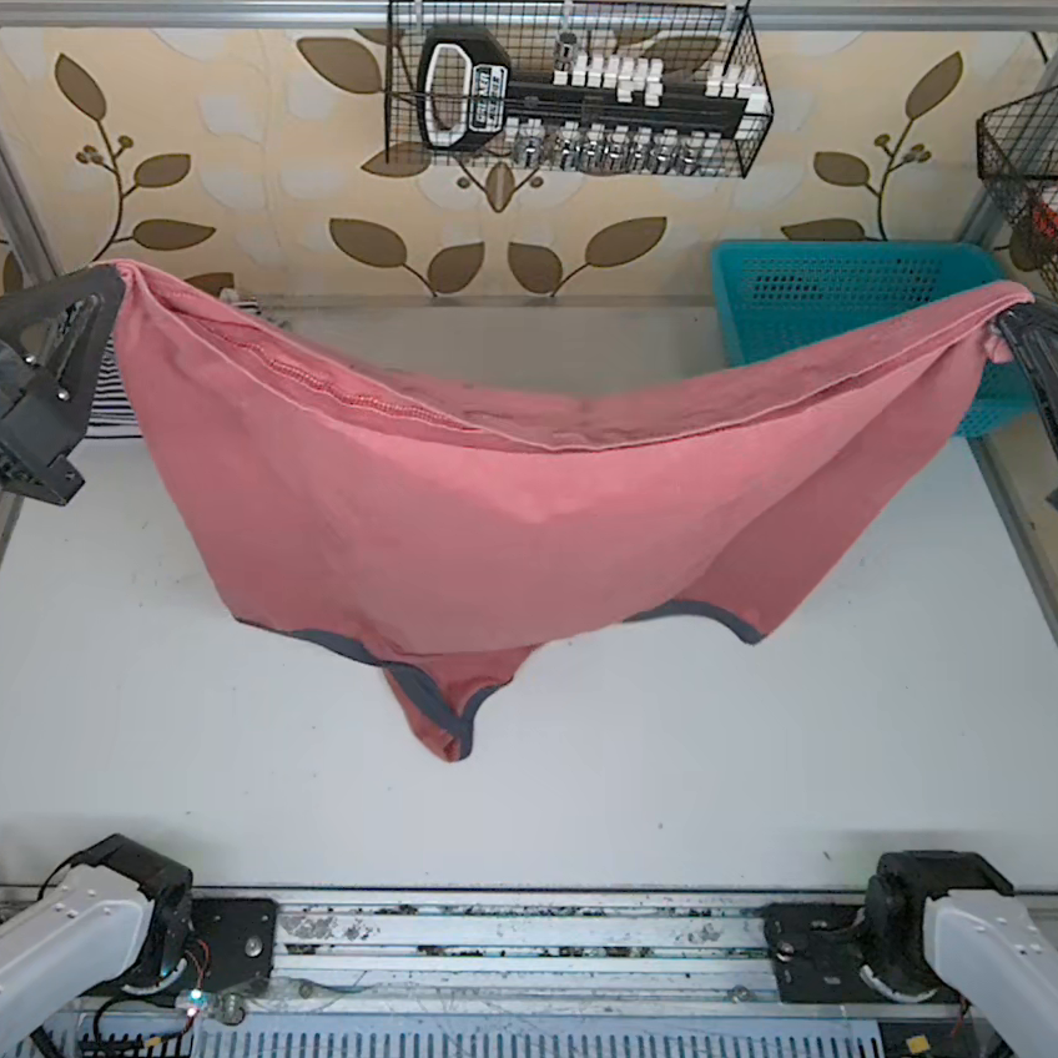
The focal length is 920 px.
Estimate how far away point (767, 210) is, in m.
1.143
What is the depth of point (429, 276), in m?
1.241
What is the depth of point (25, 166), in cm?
110.7
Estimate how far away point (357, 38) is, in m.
0.973
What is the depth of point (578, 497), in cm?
53.3
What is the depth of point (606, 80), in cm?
84.0
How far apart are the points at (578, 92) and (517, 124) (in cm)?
6.6
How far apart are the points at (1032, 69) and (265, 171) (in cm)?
86.8
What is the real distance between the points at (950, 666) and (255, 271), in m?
0.925
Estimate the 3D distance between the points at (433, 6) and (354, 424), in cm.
62.5
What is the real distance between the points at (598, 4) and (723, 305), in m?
0.380
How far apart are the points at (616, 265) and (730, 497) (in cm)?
73.0
